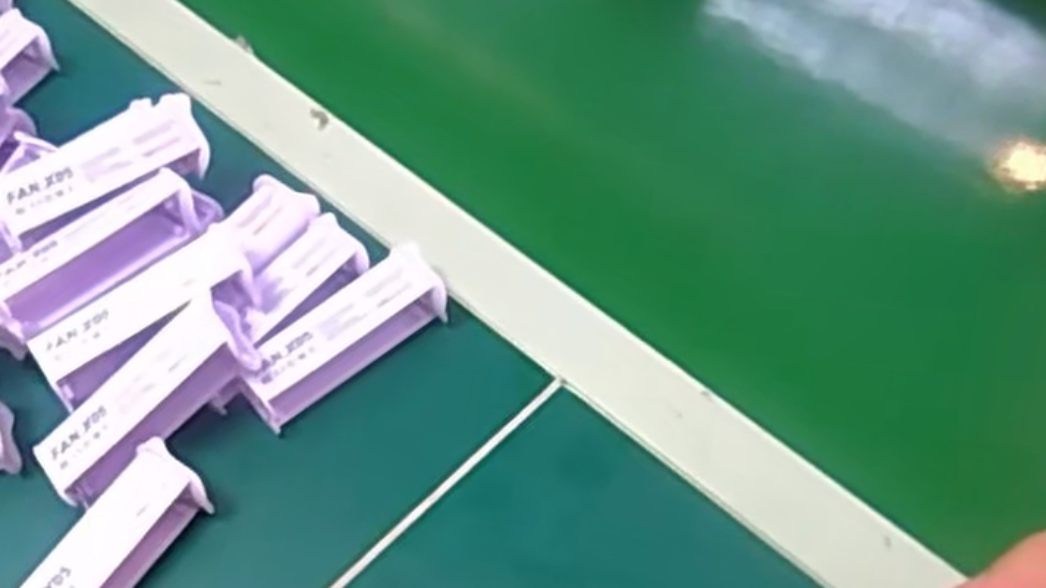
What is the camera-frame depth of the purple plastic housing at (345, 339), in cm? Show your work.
Edge pixels: (249, 398), (437, 272)
True size parallel to the image plane ≈ 10.2 cm
Size in pixels = sqrt((437 - 249)^2 + (398 - 272)^2) = 226 px
Focal length ≈ 1150 px
Distance from the camera = focal length * true size / size in pixels = 1150 * 10.2 / 226 = 51.9 cm
